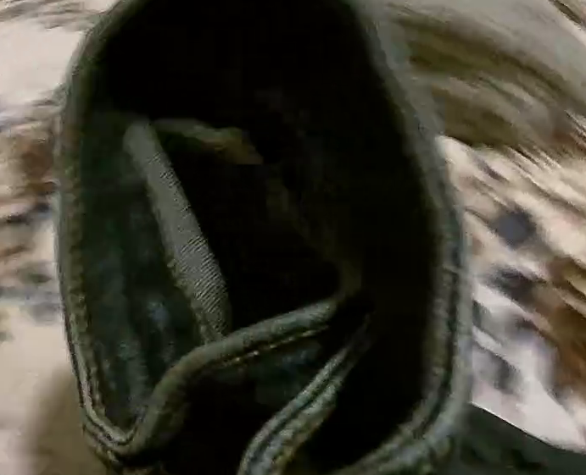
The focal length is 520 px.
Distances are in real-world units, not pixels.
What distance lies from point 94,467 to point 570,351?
30.1 cm

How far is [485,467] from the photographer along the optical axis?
8.97 inches

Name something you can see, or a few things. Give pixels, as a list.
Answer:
- dark pants (252, 226)

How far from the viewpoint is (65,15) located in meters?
0.520

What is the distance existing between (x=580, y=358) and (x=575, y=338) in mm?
15

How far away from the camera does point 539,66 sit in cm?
36.9

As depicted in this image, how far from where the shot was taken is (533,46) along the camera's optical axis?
35.9 cm

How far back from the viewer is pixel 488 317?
0.308 metres

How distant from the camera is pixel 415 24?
0.360 m

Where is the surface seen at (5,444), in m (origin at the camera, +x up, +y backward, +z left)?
(-0.117, -0.254, 0.176)

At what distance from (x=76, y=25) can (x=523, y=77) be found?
463 millimetres

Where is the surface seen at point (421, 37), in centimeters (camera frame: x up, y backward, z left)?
(15.7, -36.8, -9.6)

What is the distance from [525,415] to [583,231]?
169 millimetres

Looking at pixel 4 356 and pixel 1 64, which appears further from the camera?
pixel 1 64

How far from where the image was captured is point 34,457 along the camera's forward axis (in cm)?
25.0

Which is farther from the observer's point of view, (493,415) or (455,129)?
(455,129)

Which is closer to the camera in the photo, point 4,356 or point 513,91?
point 4,356

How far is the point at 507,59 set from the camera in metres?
0.372
